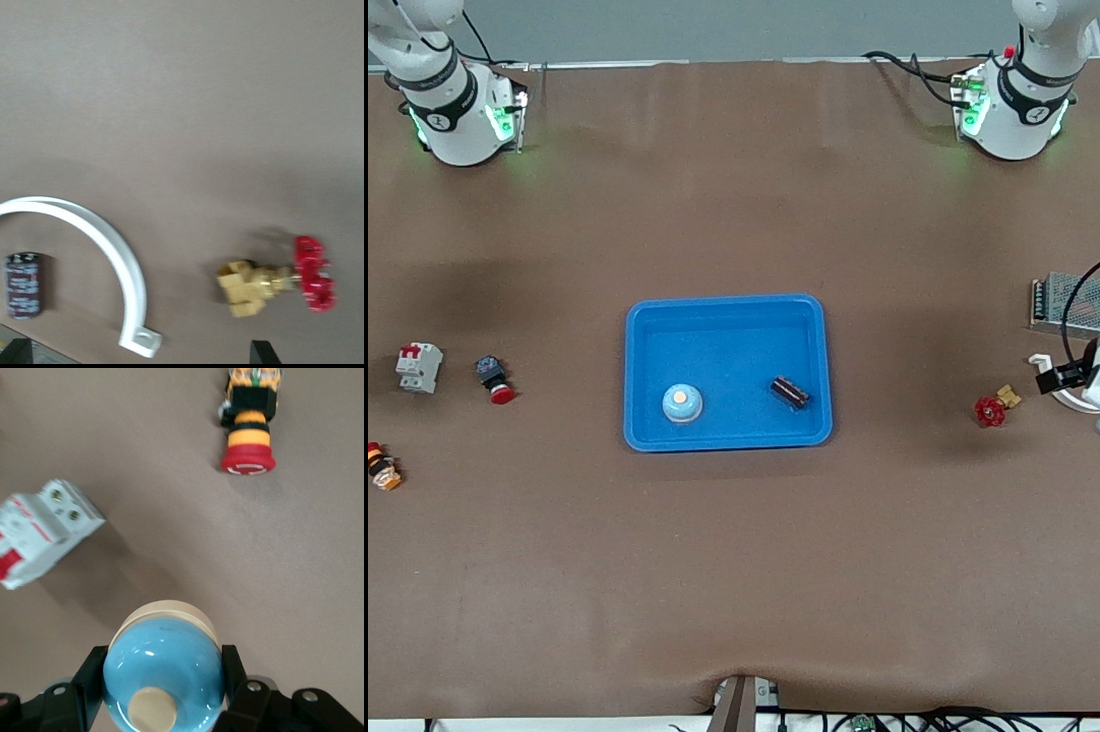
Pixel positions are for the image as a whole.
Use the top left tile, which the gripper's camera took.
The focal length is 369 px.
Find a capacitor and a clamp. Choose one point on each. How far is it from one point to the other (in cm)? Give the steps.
Capacitor: at (24, 286), depth ≈ 28.0 cm
Clamp: at (110, 241), depth ≈ 26.5 cm
Offset in the image plane ≈ 7.7 cm
Depth offset = 28.0 - 26.5 = 1.5 cm
Distance = √(offset in the image plane² + depth offset²) = √(7.7² + 1.5²) = 7.8 cm
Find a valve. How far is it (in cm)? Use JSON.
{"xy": [275, 286], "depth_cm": 25.2}
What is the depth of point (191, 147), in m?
0.26
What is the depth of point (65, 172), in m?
0.28
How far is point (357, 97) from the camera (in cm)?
23.6
